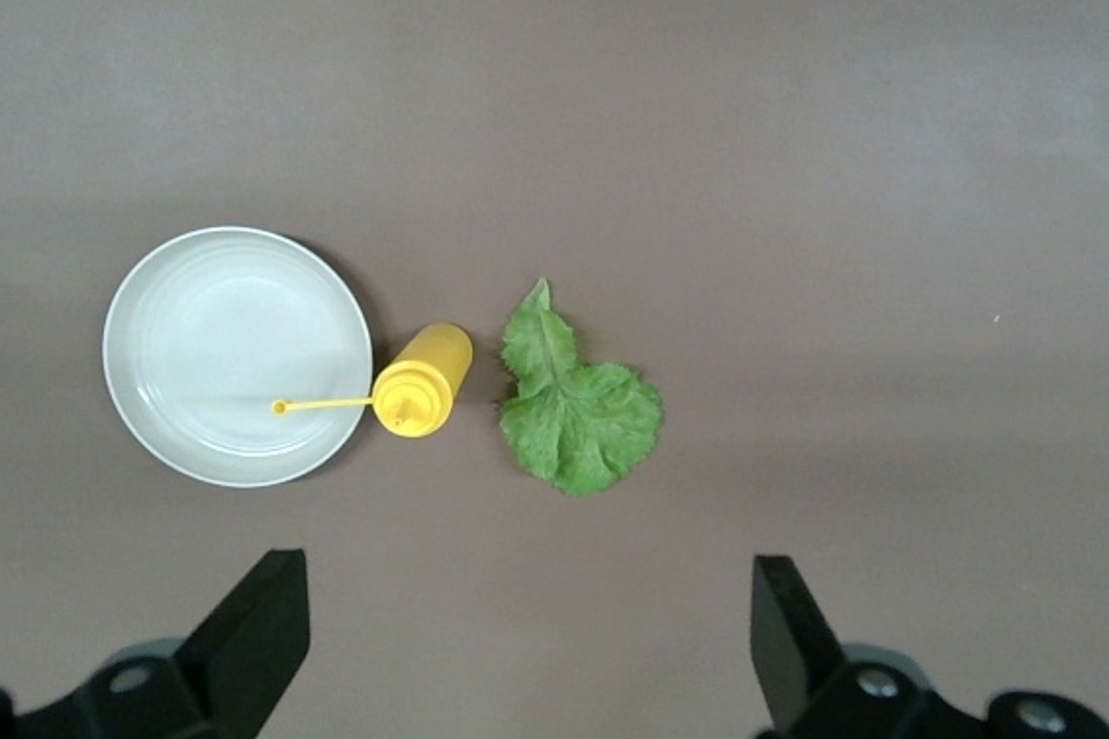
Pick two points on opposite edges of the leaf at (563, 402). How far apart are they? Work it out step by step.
Physical size ≈ 14.0 cm
Edge pixels: (504, 344), (630, 468)
Size in the image = sqrt((630 - 504)^2 + (468 - 344)^2) = 177 px
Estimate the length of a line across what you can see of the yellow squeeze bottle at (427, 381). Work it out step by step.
Physical size ≈ 4.4 cm
Edge pixels: (400, 355), (451, 404)
Size in the image = sqrt((451 - 400)^2 + (404 - 355)^2) = 71 px
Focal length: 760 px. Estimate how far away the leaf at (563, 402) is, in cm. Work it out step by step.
Depth = focal length * physical size / size in the image = 760 * 14.0 / 177 = 60.1 cm
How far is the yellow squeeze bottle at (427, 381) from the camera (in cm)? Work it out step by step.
Depth = focal length * physical size / size in the image = 760 * 4.4 / 71 = 47.1 cm
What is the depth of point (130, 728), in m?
0.096
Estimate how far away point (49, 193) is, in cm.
56.6
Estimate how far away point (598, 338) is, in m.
0.596
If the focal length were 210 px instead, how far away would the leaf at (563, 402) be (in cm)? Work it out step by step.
Depth = focal length * physical size / size in the image = 210 * 14.0 / 177 = 16.6 cm
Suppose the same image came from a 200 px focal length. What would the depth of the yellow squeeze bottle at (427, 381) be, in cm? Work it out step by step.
Depth = focal length * physical size / size in the image = 200 * 4.4 / 71 = 12.4 cm
